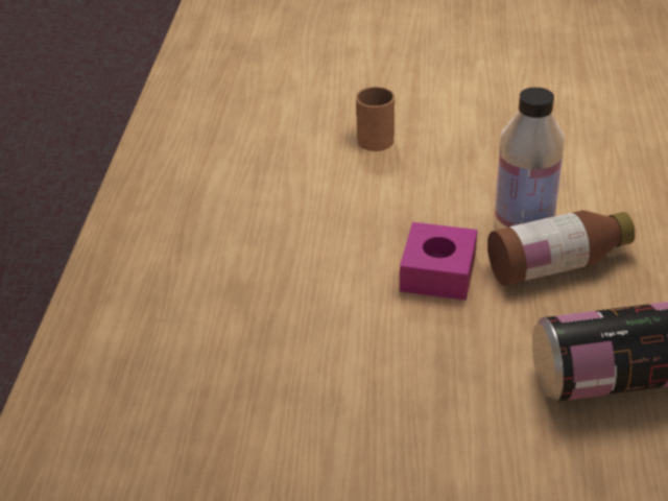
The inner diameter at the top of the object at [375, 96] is 3.7cm.
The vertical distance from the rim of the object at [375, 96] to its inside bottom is 5.3cm.
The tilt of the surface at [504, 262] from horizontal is 89°.
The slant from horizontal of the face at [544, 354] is 90°.
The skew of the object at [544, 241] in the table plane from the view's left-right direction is 18°.
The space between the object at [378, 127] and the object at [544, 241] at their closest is 20.4cm.
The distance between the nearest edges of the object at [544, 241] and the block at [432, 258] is 1.0cm.
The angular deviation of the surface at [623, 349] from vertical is 48°.
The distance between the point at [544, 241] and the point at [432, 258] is 9.8cm.
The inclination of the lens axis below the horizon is 40°.
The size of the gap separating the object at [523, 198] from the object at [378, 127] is 15.4cm.
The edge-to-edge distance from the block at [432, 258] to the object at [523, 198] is 3.7cm.
